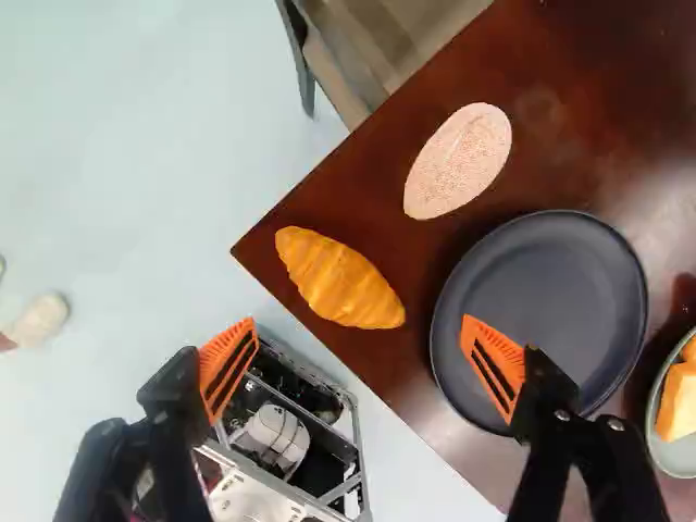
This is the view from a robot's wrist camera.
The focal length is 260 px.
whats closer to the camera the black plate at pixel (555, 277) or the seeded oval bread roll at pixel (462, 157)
The seeded oval bread roll
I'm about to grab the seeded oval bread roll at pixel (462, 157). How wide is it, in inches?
2.3in
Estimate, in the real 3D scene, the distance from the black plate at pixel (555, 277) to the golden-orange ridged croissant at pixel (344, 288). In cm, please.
23.1cm
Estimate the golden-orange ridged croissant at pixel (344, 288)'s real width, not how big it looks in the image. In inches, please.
2.5in
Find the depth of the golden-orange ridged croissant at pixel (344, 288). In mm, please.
219mm
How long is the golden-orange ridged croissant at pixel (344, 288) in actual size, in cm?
12.8cm
